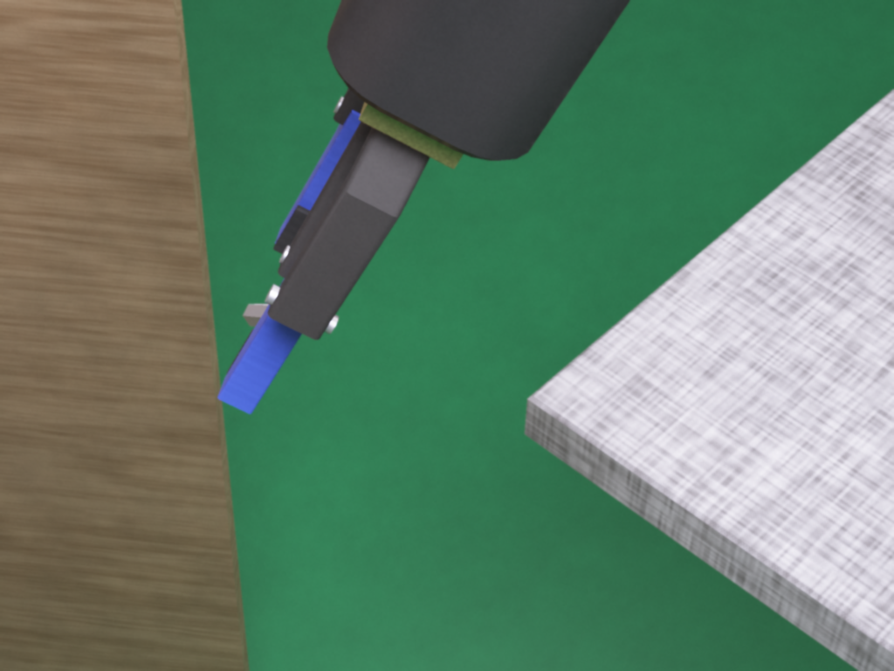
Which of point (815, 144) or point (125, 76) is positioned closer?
point (125, 76)

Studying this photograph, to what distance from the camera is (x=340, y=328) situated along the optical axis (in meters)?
1.858

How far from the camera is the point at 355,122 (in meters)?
0.487

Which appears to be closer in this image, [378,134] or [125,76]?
[378,134]

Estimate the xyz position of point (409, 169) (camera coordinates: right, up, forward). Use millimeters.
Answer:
(-8, 34, 400)

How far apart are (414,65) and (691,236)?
159.9 centimetres

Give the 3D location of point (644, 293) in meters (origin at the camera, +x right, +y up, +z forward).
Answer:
(0.196, 0.042, 1.898)

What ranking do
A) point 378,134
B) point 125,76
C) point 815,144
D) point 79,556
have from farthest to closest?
point 815,144, point 79,556, point 125,76, point 378,134

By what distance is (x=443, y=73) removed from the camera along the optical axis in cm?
37.5

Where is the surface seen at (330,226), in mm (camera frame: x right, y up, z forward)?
(-25, 23, 406)

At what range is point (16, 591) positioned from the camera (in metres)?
1.311

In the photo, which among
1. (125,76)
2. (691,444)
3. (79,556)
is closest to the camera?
(691,444)

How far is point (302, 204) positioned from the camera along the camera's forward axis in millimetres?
506

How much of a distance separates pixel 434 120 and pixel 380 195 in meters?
0.025

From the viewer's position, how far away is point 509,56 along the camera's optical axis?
1.216 ft

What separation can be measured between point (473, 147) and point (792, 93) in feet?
5.827

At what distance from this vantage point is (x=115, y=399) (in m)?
1.145

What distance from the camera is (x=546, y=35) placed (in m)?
0.367

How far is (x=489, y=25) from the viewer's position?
36.7 centimetres

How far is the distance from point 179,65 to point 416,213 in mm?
1026

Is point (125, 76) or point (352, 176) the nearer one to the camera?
point (352, 176)

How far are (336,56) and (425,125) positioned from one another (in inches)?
0.89
